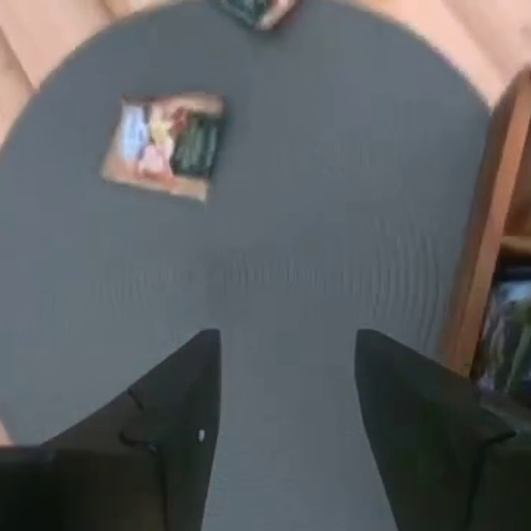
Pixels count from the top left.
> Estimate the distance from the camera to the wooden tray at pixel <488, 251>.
about 0.219 m
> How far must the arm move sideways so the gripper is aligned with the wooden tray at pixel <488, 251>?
0.100 m to the right
